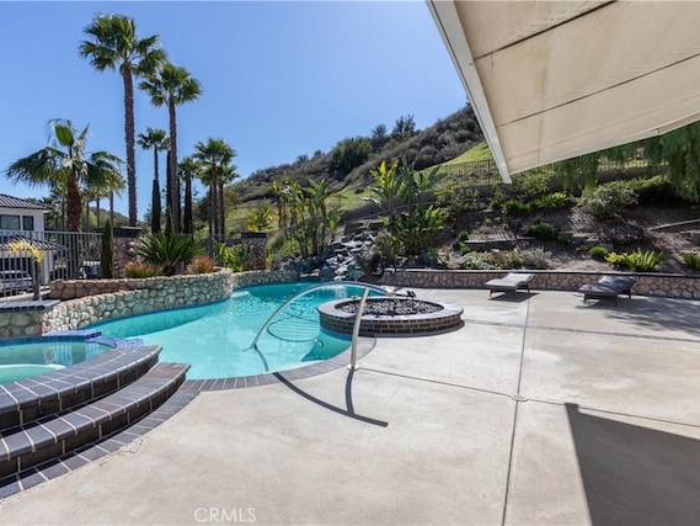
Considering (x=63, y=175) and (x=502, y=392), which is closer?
(x=502, y=392)

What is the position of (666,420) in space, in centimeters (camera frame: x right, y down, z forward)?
(280, 140, 336)

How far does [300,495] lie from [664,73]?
421 centimetres

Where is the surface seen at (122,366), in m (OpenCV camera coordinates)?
(-2.38, 1.08, 3.78)

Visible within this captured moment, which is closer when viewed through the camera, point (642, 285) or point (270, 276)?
point (642, 285)

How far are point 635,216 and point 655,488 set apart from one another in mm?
17373

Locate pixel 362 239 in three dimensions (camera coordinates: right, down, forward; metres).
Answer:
(0.65, -1.28, 20.17)

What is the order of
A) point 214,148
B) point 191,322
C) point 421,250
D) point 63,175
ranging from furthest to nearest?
point 214,148
point 421,250
point 63,175
point 191,322

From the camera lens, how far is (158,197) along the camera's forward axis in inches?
841

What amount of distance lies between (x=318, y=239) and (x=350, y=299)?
39.5ft

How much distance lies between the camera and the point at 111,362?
12.8ft

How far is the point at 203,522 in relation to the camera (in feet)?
6.79

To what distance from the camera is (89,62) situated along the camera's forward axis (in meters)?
16.2

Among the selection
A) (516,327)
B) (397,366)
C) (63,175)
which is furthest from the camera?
(63,175)

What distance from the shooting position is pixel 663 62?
9.52ft

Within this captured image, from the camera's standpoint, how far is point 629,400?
12.4 ft

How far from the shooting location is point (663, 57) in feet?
9.34

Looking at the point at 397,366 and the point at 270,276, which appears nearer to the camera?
the point at 397,366

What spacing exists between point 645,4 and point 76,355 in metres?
7.41

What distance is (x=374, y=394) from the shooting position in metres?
3.91

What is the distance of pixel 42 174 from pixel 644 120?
15982 mm

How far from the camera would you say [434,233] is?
17.9 metres

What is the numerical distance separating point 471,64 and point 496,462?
284 centimetres
